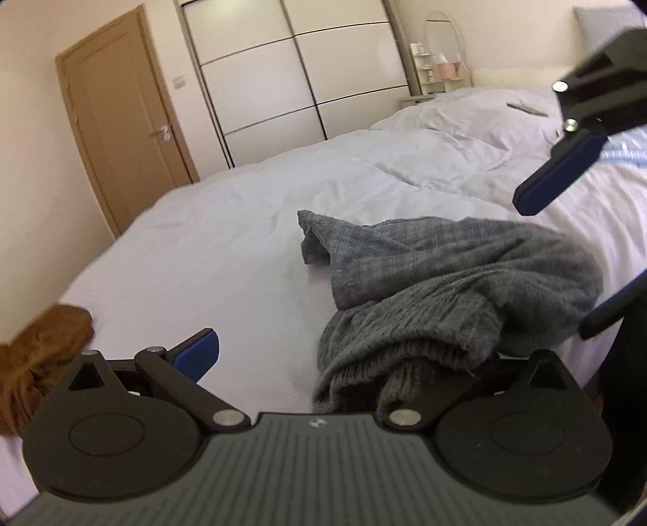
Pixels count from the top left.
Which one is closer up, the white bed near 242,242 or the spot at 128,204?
white bed near 242,242
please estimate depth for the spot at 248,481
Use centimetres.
4.3
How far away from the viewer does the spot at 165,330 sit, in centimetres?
34.1
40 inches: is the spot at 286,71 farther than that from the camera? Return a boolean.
true
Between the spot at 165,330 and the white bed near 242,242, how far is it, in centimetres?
23.5
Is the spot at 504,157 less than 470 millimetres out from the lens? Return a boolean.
false
